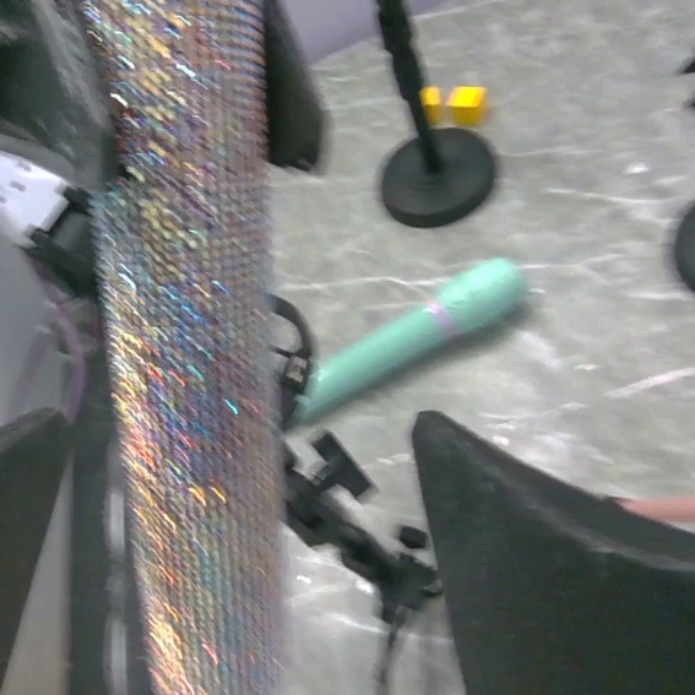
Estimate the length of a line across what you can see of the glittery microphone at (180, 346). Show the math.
True size ≈ 3.3 cm
Endpoints: (110, 350), (267, 343)
Size in the image = √((267 − 110)² + (350 − 343)²) = 157 px
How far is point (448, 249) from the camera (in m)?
0.547
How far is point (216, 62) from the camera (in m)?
0.115
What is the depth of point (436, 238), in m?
0.558
